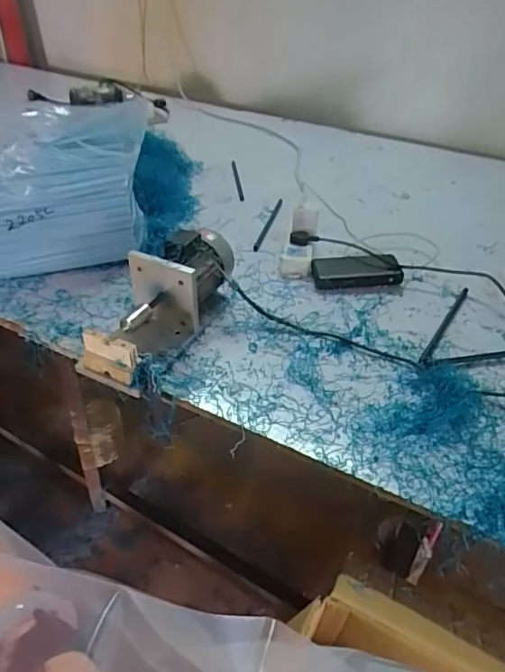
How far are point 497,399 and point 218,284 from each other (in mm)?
449

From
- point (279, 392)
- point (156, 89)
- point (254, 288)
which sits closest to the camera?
point (279, 392)

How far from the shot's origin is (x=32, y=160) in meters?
0.81

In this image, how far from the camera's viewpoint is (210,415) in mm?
690

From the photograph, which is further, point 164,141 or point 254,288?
point 164,141

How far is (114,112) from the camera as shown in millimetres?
804

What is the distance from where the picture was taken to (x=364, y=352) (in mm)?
779

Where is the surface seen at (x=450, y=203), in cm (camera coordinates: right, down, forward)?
(44.4, -29.8, 115.2)

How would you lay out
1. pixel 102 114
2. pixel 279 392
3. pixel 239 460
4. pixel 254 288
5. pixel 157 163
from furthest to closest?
pixel 239 460
pixel 157 163
pixel 254 288
pixel 102 114
pixel 279 392

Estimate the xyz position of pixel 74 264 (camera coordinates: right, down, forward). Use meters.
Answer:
(-0.325, -0.131, 0.938)

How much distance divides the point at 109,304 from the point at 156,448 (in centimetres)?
81.1

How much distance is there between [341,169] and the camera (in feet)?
4.34

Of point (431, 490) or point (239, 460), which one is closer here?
point (431, 490)

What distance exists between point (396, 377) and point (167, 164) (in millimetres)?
840

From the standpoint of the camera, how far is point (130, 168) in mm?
890

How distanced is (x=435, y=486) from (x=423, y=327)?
30.4 cm

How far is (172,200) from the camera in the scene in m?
1.13

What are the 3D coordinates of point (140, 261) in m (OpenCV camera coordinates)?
(-0.166, -0.110, 0.761)

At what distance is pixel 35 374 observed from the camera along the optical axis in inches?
73.37

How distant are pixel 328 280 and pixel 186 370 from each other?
1.053ft

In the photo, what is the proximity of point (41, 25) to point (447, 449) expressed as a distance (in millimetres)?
2679

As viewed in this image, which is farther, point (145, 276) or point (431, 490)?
point (145, 276)

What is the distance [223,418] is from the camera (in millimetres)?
682
